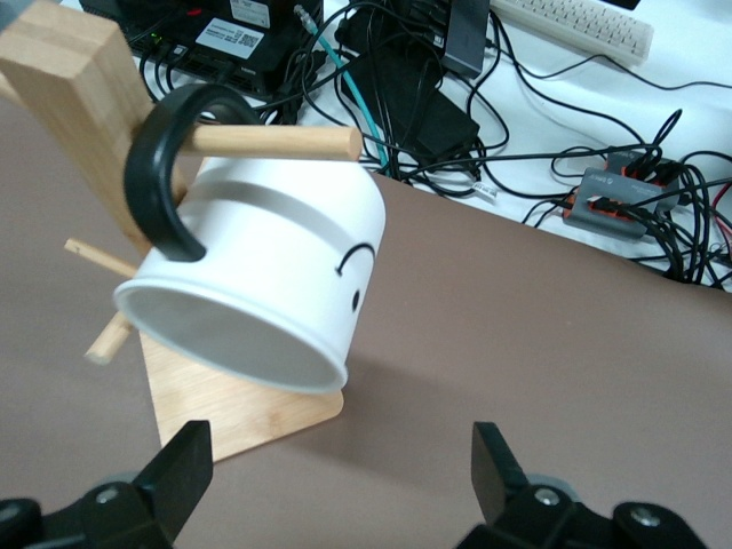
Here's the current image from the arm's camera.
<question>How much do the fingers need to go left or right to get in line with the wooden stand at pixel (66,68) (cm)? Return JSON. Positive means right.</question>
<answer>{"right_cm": -7.1}</answer>
